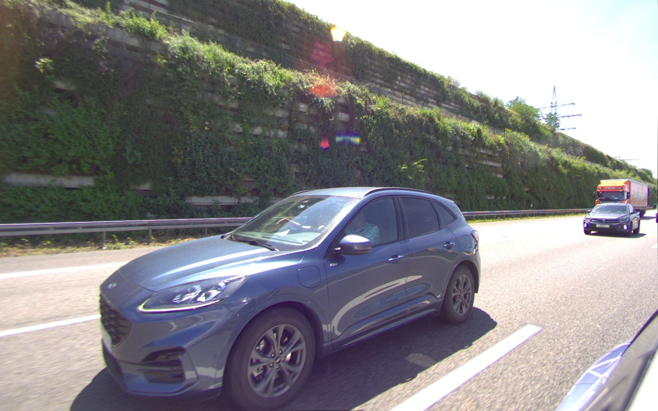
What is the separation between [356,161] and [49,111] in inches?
634

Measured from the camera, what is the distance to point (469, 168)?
3276 centimetres

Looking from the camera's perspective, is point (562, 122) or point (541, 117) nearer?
point (541, 117)

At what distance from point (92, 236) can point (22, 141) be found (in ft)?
12.6

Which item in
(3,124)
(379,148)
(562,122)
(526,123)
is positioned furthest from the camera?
(562,122)

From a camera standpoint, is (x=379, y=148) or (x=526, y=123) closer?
(x=379, y=148)

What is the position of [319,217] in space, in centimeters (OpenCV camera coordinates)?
(-7, 21, 465)

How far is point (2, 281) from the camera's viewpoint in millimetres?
6137

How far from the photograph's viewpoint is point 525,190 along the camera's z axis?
1608 inches

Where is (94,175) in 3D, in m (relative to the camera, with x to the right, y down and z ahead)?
(-8.99, -0.99, 13.27)

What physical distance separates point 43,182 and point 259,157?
29.1ft

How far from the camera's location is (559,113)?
72951mm

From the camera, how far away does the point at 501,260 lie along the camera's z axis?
28.0ft

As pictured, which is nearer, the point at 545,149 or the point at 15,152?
the point at 15,152

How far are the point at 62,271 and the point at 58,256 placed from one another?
245 centimetres

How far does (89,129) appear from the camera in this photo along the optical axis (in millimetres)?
12940

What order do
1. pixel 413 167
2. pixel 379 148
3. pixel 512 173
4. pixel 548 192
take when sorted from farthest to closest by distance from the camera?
pixel 548 192 → pixel 512 173 → pixel 413 167 → pixel 379 148

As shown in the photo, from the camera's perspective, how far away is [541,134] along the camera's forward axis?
6419 cm

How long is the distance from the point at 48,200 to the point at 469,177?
30.7 meters

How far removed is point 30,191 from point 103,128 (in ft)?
10.7

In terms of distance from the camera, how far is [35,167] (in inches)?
482

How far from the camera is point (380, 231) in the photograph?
13.3 feet

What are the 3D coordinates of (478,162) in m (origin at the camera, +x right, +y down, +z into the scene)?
(15.66, -3.82, 34.55)
